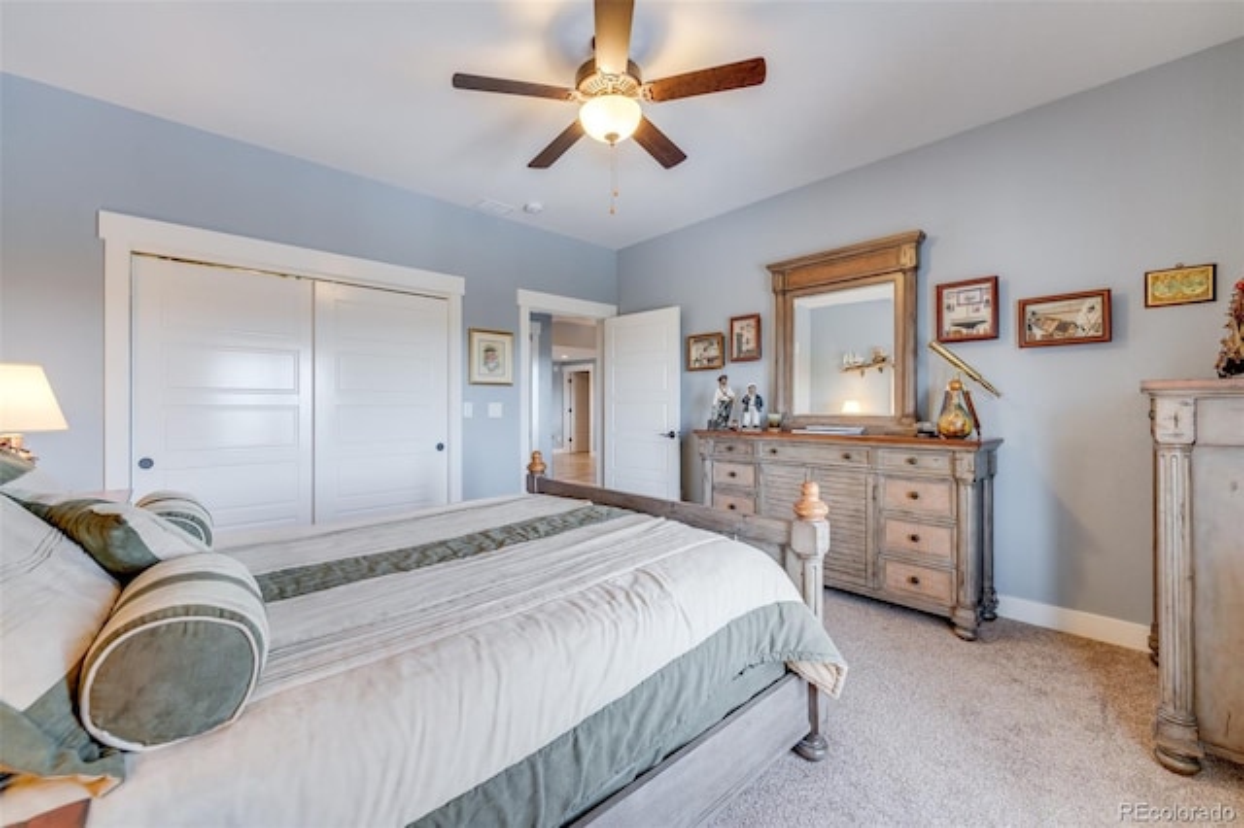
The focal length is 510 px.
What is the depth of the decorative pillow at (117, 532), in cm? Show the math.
Endpoints: (0, 492), (207, 549)
Actual size ~ 38.9 cm
Size in the image = sqrt((207 - 0)**2 + (549 - 492)**2) = 215 px
Depth = focal length * actual size / size in the image = 510 * 38.9 / 215 = 92.3 cm
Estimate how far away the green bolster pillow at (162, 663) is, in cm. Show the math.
Endpoints: (173, 558), (173, 743)
Actual size ~ 26.4 cm
Size in the image = 743 - 558 = 185 px
Depth = focal length * actual size / size in the image = 510 * 26.4 / 185 = 72.8 cm
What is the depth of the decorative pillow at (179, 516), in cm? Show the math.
Endpoints: (137, 500), (212, 544)
Actual size ~ 24.0 cm
Size in the image = sqrt((212 - 137)**2 + (544 - 500)**2) = 87 px
Depth = focal length * actual size / size in the image = 510 * 24.0 / 87 = 140.7 cm
